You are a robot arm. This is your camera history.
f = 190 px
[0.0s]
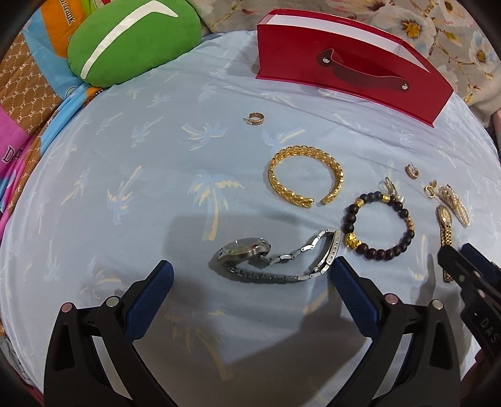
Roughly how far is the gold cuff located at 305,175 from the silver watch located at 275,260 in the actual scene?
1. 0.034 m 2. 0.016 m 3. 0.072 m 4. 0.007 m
3
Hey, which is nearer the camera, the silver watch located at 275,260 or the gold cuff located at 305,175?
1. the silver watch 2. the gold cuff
1
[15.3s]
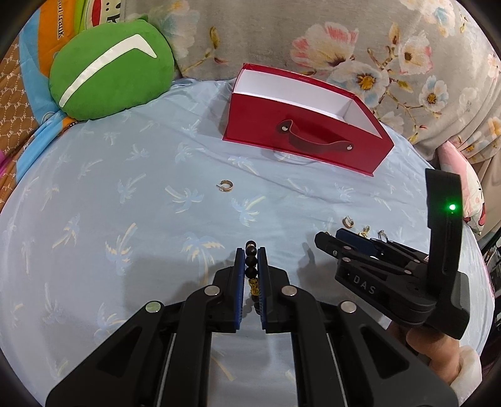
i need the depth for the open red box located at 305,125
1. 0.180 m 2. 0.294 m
2
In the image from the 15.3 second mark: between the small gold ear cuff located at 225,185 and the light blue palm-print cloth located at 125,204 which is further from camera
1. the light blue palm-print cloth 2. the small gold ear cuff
2
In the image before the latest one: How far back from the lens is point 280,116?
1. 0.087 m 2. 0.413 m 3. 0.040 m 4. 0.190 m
4
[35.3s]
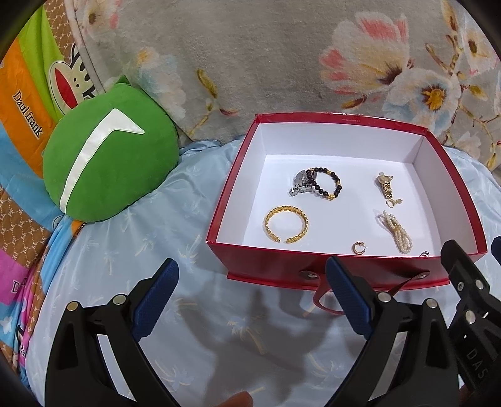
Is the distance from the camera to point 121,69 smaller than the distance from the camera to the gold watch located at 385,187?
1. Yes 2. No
2
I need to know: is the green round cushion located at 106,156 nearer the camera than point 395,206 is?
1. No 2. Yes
1
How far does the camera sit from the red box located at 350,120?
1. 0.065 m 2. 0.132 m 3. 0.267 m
3
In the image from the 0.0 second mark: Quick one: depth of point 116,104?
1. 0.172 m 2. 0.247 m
2
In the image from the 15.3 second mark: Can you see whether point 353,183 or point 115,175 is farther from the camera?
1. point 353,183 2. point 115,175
1
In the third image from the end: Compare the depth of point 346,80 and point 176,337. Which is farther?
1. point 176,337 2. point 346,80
2
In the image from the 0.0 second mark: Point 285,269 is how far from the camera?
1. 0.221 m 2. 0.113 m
2
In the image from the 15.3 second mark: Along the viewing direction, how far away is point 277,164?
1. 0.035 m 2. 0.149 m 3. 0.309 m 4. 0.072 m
3
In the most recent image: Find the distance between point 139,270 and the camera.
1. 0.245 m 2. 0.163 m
1
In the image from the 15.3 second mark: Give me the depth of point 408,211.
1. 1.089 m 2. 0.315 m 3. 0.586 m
2
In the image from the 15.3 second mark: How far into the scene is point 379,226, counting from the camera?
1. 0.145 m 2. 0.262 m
2
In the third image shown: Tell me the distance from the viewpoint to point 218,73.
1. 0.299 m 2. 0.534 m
1
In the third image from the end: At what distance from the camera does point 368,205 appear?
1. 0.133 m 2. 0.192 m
1
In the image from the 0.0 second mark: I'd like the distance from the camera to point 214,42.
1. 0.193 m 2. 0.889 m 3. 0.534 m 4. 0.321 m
4
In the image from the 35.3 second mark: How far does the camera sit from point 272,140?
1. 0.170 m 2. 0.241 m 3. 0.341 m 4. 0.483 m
3
